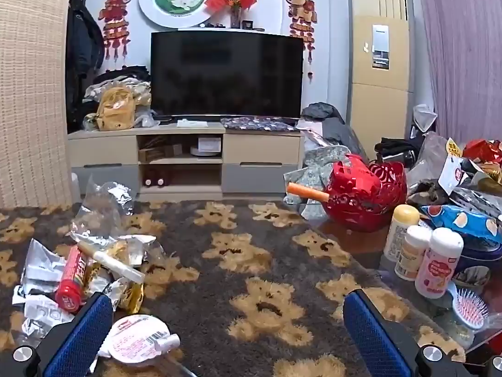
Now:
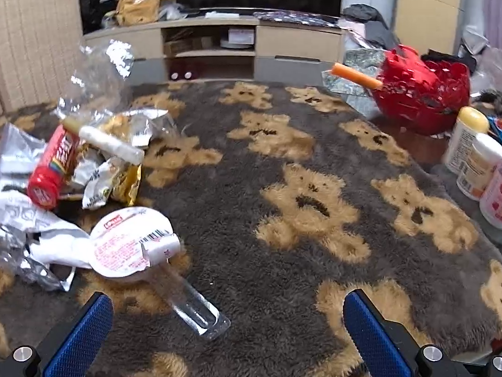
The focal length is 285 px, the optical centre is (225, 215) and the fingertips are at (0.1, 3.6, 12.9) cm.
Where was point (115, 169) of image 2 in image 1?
[123, 286]
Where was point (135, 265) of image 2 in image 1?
[146, 355]
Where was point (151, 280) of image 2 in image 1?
[157, 365]
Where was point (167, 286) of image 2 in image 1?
[169, 369]
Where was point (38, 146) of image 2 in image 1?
[55, 259]
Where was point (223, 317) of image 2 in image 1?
out of view
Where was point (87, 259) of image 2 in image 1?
[107, 351]
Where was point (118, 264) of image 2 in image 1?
[132, 354]
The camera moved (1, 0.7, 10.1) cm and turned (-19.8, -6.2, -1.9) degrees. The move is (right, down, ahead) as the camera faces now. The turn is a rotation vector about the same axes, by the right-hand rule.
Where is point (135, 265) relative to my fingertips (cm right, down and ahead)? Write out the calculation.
Match in image 1: (146, 355)
Lens distortion: too large to triangulate
Depth by eye ≈ 19.1 cm
Right of the camera ≈ -6.3 cm
Down from the camera ≈ 3.5 cm
From the fingertips = (right, down, depth) − fingertips = (-6.3, 3.5, 19.1) − (0.1, 3.6, 12.9) = (-6.4, -0.1, 6.2) cm
Is that point where the fingertips would close? no
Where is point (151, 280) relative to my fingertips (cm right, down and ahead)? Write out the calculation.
Match in image 1: (157, 365)
Lens distortion: too large to triangulate
Depth by eye ≈ 19.2 cm
Right of the camera ≈ -5.2 cm
Down from the camera ≈ 4.6 cm
From the fingertips = (right, down, depth) − fingertips = (-5.2, 4.6, 19.2) − (0.1, 3.6, 12.9) = (-5.3, 1.0, 6.3) cm
Is that point where the fingertips would close? no
